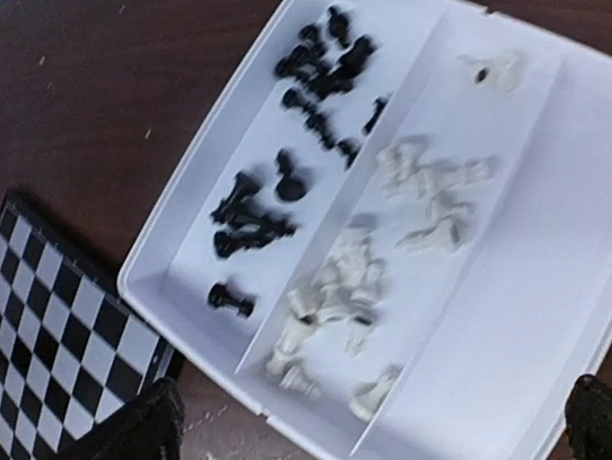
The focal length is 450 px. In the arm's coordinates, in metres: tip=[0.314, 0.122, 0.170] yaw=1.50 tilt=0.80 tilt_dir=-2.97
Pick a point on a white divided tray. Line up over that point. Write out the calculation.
White divided tray: pixel (490, 326)
Spot straight below the gripper: (445, 361)
Offset right in the picture ≈ 0.026 m
Offset up in the picture ≈ 0.019 m
Picture right, in the arm's axes = (cos(yaw), sin(yaw)) = (cos(1.50), sin(1.50)) = (0.071, 0.997)
Picture up, in the arm's axes = (-sin(yaw), cos(yaw)) = (-0.997, 0.071)
Move = offset right · picture right + offset up · picture up = 0.026 · (0.071, 0.997) + 0.019 · (-0.997, 0.071) = (-0.017, 0.027) m
Target = tip + move = (0.314, 0.122) + (-0.017, 0.027) = (0.297, 0.149) m
Distance to move = √((-0.017)² + 0.027²) = 0.032 m
Lined up already (within 0.02 m)? 0.032 ≥ 0.02, so no
